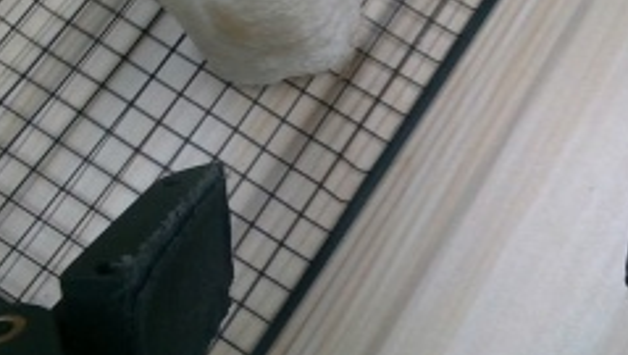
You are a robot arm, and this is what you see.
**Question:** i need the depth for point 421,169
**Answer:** 213 millimetres.

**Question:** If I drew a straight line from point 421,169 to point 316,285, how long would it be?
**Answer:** 58 millimetres.

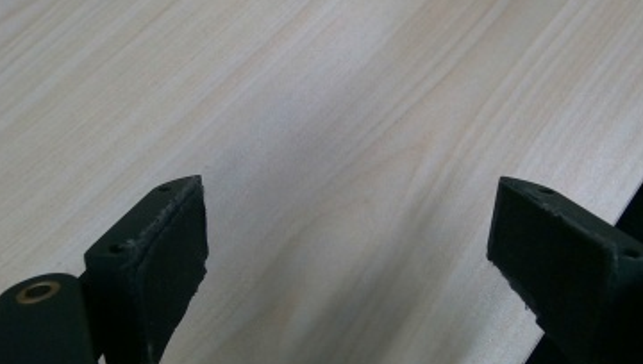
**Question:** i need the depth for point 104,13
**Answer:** 167 millimetres.

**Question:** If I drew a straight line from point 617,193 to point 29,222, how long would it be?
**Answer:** 212 millimetres.

